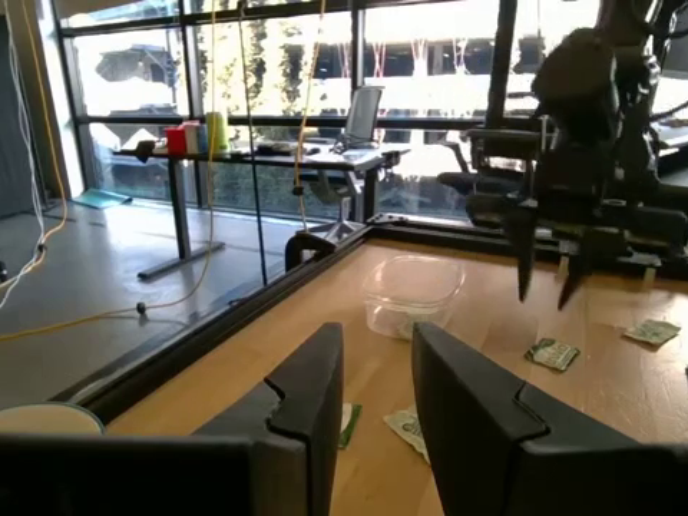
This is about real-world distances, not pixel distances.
Between point column 228, row 45 and point column 297, row 363, the distance is 3.73 m.
Between point column 379, row 486 and point column 58, row 111, the distance is 4.56 m.
Between point column 402, row 175 and point column 478, row 60, the distance is 0.82 m.
From where the picture was taken, point column 379, row 486 is about 0.30 m away.
Point column 402, row 175 appears at a camera distance of 3.14 m.
When point column 478, row 60 and point column 297, row 363 are compared by camera distance, the farther is point column 478, row 60.
From the camera's viewpoint, the closer of point column 58, row 111 and point column 414, row 88 is point column 414, row 88.
In this image, the depth of point column 228, row 45 is roughly 3.35 m.
